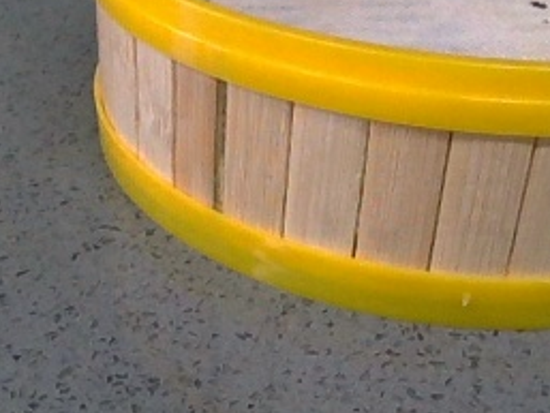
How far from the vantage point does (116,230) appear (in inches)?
9.06

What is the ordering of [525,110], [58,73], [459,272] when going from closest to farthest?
[525,110] → [459,272] → [58,73]

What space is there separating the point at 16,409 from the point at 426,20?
0.645ft

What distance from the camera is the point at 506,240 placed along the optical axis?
19.2cm

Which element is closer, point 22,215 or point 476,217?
point 476,217

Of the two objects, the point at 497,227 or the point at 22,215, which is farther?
the point at 22,215

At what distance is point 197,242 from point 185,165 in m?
0.02

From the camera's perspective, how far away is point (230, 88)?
0.19m

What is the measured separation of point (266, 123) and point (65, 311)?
0.214 feet

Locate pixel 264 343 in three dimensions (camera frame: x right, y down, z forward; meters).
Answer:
(-0.003, 0.031, 0.197)

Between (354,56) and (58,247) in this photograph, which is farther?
(58,247)

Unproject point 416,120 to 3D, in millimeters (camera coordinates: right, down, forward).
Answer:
(29, -18, 176)

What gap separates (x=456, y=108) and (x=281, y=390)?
2.76 inches

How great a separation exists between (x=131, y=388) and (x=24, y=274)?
4.9 centimetres

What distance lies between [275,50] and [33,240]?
0.286 ft

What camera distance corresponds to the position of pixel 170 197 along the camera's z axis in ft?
0.73

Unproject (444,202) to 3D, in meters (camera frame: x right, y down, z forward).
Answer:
(0.037, -0.001, 0.187)

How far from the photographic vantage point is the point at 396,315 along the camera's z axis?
0.20 metres

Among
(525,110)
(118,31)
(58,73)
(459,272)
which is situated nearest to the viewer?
(525,110)

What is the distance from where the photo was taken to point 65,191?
245 mm

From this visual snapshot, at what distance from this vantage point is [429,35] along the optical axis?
11.36 inches

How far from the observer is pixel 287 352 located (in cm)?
19.5

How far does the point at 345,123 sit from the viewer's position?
7.17 inches
